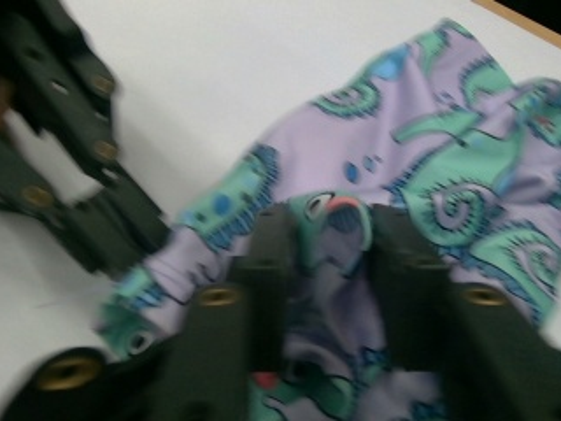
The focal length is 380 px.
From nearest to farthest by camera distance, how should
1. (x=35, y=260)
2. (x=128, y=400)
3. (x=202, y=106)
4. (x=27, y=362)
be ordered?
(x=128, y=400)
(x=27, y=362)
(x=35, y=260)
(x=202, y=106)

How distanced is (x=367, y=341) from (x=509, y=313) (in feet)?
0.128

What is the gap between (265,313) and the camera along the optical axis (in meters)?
0.075

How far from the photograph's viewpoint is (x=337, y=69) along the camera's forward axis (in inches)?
10.43

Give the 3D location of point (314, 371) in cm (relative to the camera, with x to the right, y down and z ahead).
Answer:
(0.9, 4.0, 9.4)

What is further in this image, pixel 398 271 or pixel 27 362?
pixel 27 362

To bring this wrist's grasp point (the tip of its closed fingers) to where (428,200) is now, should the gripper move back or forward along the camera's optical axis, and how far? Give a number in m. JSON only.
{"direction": "forward", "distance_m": 0.029}

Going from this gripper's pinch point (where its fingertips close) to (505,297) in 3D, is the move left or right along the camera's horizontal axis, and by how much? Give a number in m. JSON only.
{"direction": "right", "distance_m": 0.027}

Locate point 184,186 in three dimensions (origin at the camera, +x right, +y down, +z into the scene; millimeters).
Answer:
(-45, -11, 183)

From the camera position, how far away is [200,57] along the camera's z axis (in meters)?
0.250

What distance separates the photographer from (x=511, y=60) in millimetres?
315

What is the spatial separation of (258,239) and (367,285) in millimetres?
30

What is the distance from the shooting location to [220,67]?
0.807ft

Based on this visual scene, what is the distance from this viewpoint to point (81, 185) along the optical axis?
0.574 ft

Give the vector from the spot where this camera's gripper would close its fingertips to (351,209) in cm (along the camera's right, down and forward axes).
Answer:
(0.4, -0.7, -1.9)

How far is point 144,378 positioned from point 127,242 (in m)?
0.072

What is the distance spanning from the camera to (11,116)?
0.190m

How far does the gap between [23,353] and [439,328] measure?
0.133 metres

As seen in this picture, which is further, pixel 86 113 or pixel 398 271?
pixel 86 113

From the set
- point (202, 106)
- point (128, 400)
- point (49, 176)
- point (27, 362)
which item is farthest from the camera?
point (202, 106)

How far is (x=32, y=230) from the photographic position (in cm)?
15.8

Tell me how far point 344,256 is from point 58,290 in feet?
0.368

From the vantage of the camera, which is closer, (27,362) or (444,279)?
(444,279)

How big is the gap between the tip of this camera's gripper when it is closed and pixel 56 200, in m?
0.083

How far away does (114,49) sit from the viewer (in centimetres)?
24.1

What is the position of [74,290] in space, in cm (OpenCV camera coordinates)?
(-7.7, 3.0, 14.6)

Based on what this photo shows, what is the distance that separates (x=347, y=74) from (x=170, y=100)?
0.400 feet
